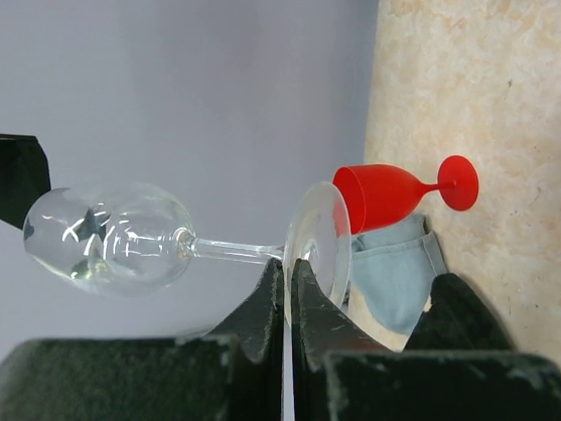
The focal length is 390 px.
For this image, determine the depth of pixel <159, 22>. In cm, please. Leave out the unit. 58.6
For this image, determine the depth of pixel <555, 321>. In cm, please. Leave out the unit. 41.4
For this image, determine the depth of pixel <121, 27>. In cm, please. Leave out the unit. 57.2
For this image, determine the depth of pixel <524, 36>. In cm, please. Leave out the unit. 39.6
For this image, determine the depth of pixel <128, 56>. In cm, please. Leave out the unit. 59.1
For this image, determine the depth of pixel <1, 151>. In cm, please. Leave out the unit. 29.5
